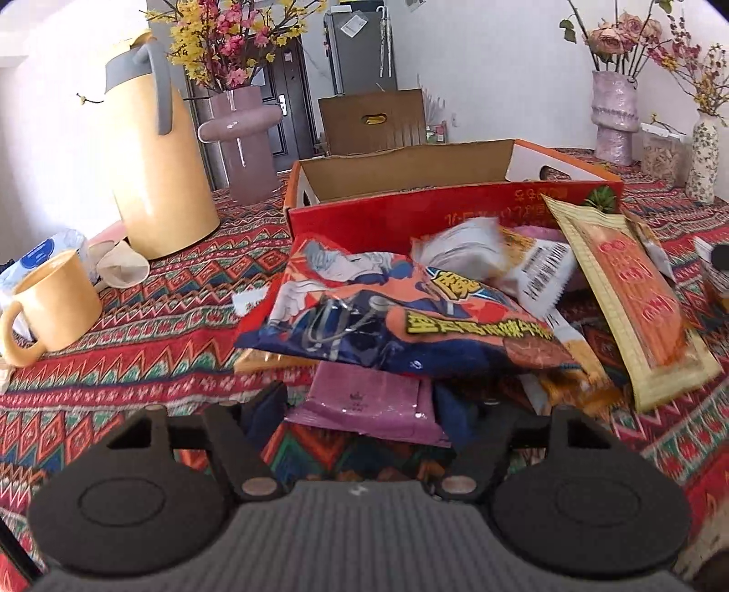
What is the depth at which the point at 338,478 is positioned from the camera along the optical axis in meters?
0.135

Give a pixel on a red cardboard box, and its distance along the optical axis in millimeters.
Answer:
[410, 214], 246 millimeters

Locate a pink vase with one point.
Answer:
(242, 137)

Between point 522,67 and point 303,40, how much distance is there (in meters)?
3.926

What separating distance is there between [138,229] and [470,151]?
47.0cm

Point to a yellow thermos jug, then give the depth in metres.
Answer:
[155,164], 0.337 metres

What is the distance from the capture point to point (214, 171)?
318.0cm

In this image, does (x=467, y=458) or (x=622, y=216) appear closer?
(x=467, y=458)

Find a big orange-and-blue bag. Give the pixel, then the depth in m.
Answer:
[387,319], 0.122 m

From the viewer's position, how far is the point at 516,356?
121 mm

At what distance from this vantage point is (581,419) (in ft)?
0.254

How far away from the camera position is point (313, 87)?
397.1cm

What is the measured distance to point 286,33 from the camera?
556mm

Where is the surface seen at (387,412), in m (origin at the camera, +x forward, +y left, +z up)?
(0.126, -0.010, -0.042)

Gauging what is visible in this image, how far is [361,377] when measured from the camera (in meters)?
0.140

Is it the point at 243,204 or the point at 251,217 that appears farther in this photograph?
the point at 243,204

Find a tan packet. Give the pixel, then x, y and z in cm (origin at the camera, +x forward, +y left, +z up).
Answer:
(638, 301), at (16.2, -17.5, 0.2)

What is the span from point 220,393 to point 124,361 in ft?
0.375

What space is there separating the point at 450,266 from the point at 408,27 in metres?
2.762

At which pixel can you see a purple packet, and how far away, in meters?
[369,401], 0.131 meters

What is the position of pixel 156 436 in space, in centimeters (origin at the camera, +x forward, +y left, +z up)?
(7.3, 5.3, -3.5)

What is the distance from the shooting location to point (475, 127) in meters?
1.586

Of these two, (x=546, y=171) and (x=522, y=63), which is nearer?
(x=546, y=171)
